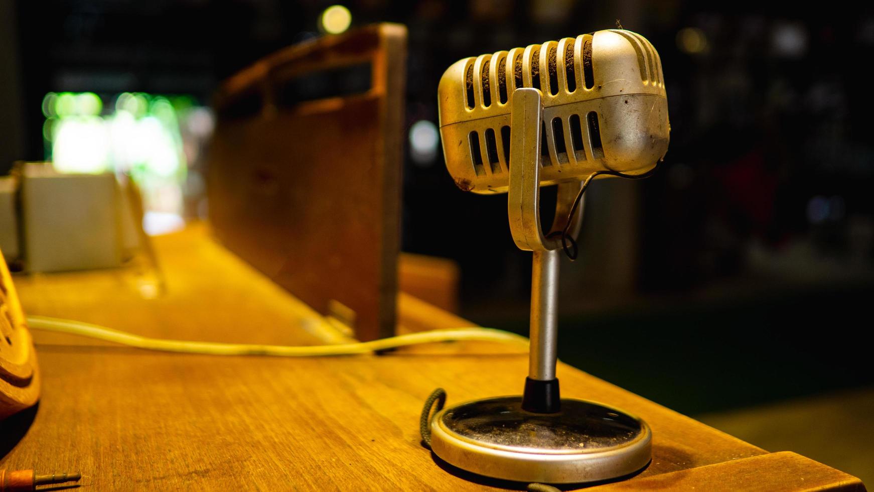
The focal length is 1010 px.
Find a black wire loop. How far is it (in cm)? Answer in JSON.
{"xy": [577, 205], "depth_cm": 54.1}
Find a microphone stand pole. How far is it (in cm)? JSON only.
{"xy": [538, 243], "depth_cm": 52.4}
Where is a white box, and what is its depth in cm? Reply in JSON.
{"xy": [69, 219], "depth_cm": 111.2}
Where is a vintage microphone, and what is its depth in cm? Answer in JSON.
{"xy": [522, 155], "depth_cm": 51.4}
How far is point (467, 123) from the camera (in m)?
0.54
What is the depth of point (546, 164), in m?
0.52
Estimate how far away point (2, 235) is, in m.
1.07
